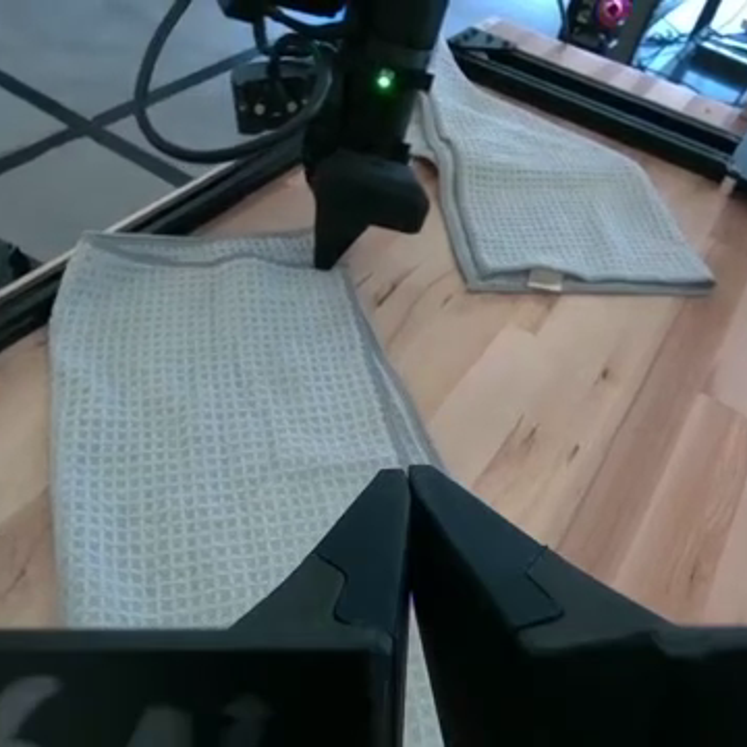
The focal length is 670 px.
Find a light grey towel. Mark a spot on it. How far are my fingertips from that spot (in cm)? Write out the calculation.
Where the fingertips would meet: at (403, 497), depth ≈ 11.0 cm
Light grey towel: at (235, 416), depth ≈ 39.0 cm
Ahead = object depth − fingertip depth = 39.0 − 11.0 = 28.0 cm
Right of the fingertips ≈ -7.1 cm
Down from the fingertips ≈ 0.2 cm
Straight-line distance = √(ahead² + right² + down²) = √(28.0² + (-7.1)² + 0.2²) = 28.9 cm
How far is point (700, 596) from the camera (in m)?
0.349
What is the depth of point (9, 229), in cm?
176.9
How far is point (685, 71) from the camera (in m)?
2.842
